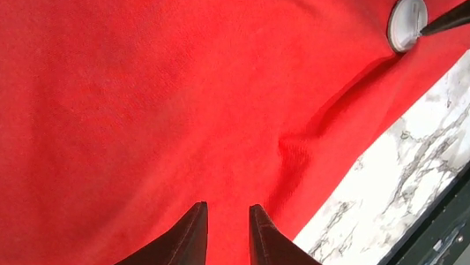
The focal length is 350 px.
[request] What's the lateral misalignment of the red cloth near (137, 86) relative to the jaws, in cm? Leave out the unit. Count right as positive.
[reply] -4.3
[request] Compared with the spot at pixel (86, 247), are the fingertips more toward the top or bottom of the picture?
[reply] top
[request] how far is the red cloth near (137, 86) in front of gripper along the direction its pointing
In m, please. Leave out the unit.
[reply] 0.051
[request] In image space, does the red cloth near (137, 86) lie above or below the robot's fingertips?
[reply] above
